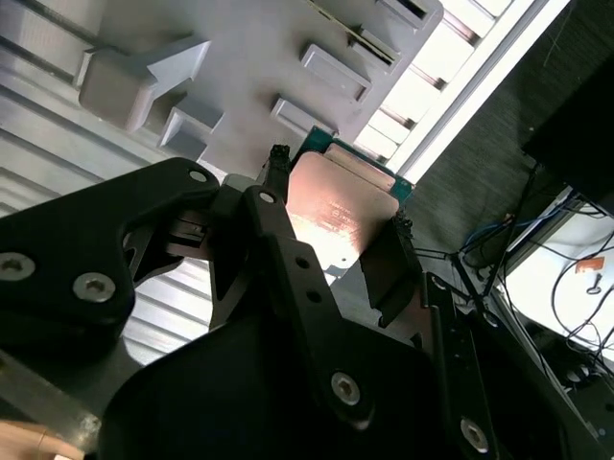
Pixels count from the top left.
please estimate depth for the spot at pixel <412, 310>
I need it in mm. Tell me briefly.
It's 111 millimeters away.
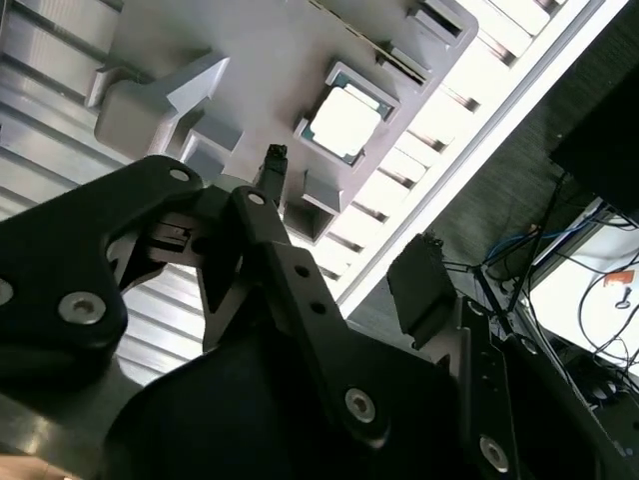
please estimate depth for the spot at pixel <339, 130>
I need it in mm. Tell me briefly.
It's 298 millimeters away.
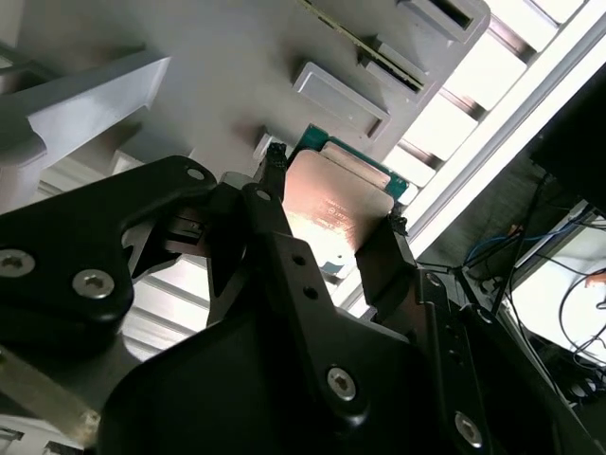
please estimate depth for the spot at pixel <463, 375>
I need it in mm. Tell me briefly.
It's 79 millimeters away.
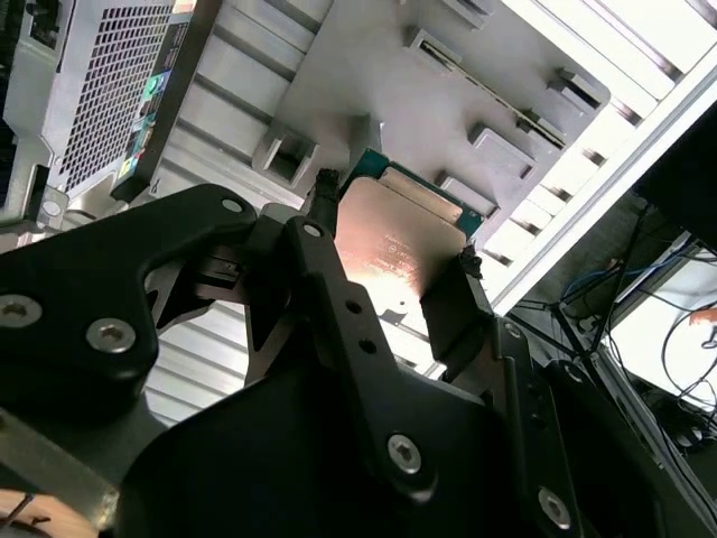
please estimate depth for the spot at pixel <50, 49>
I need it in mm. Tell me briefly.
It's 182 millimeters away.
